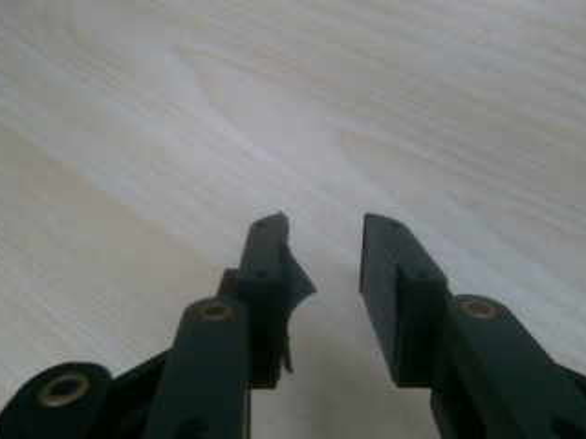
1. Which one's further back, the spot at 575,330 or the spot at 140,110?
the spot at 140,110
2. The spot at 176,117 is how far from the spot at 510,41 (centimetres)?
12 cm
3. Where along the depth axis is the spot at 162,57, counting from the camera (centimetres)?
17 cm
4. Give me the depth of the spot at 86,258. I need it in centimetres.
15 cm
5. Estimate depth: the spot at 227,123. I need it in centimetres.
15 cm
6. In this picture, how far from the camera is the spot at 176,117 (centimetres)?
16 cm
